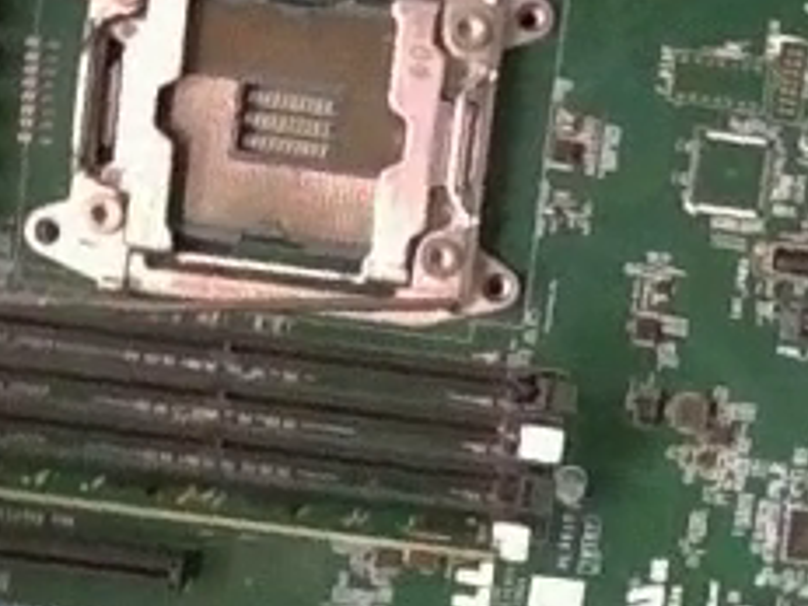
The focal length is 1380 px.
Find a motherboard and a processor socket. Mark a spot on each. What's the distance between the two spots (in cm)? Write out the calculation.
Motherboard: at (264, 285), depth ≈ 28.8 cm
Processor socket: at (288, 92), depth ≈ 28.3 cm
Gap in the image plane ≈ 4.0 cm
Depth gap = 28.8 - 28.3 = 0.5 cm
Distance = sqrt(gap in the image plane^2 + depth gap^2) = sqrt(4.0^2 + 0.5^2) = 4.0 cm
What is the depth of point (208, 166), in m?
0.284
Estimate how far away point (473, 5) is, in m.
0.281
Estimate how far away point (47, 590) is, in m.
0.297
